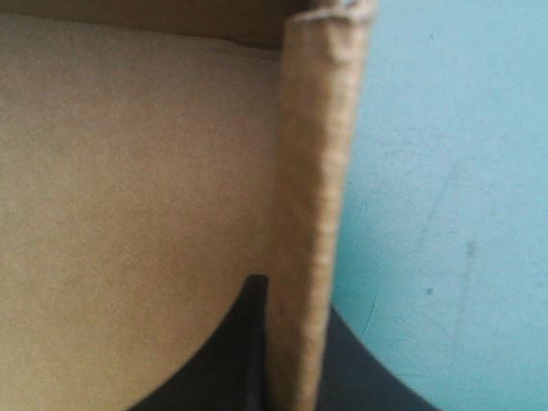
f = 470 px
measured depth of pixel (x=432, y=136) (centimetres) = 30.9
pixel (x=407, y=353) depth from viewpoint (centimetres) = 30.2
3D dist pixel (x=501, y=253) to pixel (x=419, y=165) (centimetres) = 7.4
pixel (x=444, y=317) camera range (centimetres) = 30.0
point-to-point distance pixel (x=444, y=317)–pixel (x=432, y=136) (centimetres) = 11.7
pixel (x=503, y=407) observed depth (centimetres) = 29.2
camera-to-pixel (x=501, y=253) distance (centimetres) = 29.8
